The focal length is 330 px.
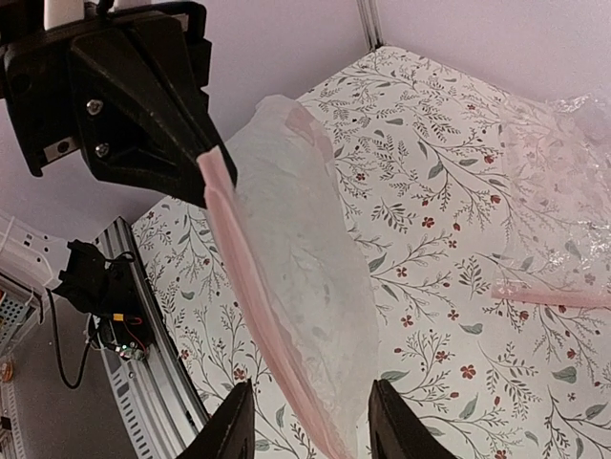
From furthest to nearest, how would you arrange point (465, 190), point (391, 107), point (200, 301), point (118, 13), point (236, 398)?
1. point (391, 107)
2. point (200, 301)
3. point (465, 190)
4. point (118, 13)
5. point (236, 398)

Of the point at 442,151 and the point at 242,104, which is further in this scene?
the point at 242,104

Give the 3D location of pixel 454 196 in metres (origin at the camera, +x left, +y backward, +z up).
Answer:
(-0.205, -0.418, 0.044)

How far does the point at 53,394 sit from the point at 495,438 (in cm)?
70.4

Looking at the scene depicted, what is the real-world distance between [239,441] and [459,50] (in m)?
0.702

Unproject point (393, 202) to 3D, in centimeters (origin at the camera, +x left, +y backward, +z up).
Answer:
(-12.2, -44.4, 3.6)

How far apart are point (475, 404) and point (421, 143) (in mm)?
381

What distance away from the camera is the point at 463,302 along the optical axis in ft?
1.122

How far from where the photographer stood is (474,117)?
1.585 feet

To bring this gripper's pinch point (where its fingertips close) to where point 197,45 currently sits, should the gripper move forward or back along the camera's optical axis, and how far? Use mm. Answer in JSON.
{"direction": "forward", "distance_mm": 45}

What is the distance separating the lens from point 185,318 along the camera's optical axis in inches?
17.33

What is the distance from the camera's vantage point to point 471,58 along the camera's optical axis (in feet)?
1.738

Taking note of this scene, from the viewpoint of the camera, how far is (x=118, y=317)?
1.318ft

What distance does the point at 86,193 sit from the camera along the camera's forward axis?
554 millimetres

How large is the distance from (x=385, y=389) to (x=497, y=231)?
368mm

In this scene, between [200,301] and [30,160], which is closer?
[30,160]

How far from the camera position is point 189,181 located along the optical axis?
0.315ft

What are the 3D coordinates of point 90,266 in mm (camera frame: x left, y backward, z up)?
(305, -387, -54)

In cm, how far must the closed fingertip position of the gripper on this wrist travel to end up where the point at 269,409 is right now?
29.8

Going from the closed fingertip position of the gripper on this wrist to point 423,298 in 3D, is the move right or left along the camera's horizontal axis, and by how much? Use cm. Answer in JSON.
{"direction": "right", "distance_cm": 13.6}

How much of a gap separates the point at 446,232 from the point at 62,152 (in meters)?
0.405

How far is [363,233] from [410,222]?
65mm

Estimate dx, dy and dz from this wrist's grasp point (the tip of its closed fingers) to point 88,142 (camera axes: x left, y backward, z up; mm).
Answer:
(92, -17, 88)

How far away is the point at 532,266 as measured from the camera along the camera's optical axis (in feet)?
1.093

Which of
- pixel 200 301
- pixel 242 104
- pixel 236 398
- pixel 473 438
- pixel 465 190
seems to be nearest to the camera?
pixel 236 398

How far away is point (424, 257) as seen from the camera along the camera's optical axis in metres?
0.387
